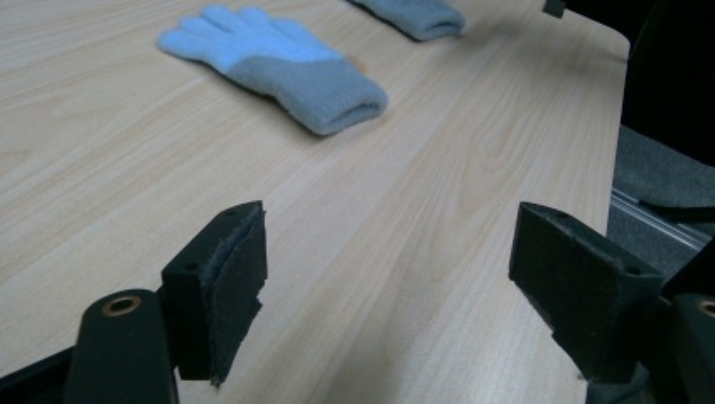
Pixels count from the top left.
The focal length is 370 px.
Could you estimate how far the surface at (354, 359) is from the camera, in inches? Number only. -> 4.9
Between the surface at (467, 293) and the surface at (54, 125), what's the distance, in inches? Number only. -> 7.6
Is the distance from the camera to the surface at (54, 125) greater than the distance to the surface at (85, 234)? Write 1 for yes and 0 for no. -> 1
